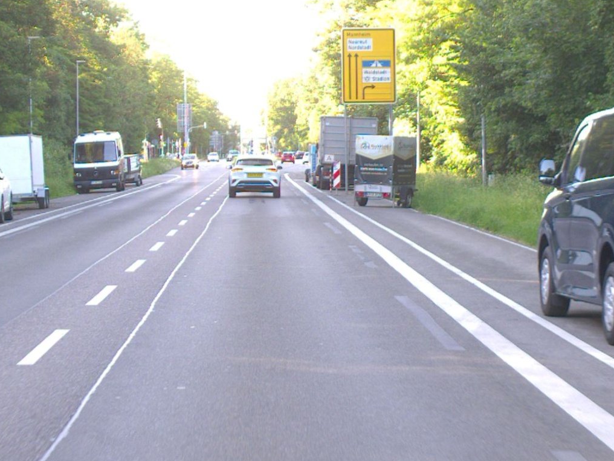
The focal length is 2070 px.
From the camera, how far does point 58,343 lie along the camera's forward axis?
55.2ft

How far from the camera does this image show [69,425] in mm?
11764

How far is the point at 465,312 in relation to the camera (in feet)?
67.7

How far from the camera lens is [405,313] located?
799 inches

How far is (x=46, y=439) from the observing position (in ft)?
36.3

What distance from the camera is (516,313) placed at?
20.5 meters

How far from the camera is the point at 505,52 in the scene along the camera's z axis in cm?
7428

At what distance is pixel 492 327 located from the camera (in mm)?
18826

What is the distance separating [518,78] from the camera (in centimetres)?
7439
